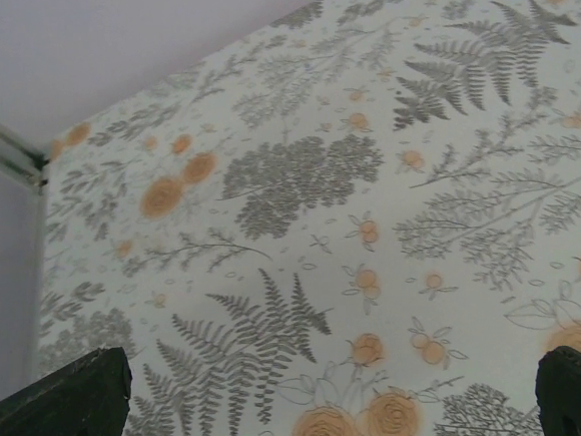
Q: Depth ordering question: the point at <483, 277> in front of the point at <304, 96> relative to the camera? (yes/no)
A: Yes
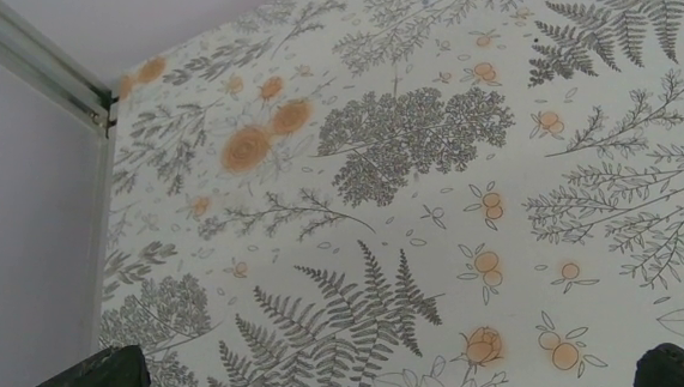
Q: Depth ordering question: the point at <514, 277> in front of the point at <533, 17> relative to the camera? (yes/no)
A: Yes
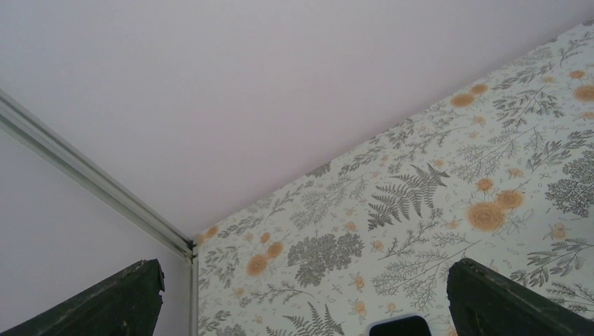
Q: Depth ordering question: the point at <504, 185> in front of the point at <101, 171> relative to the camera? (yes/no)
A: Yes
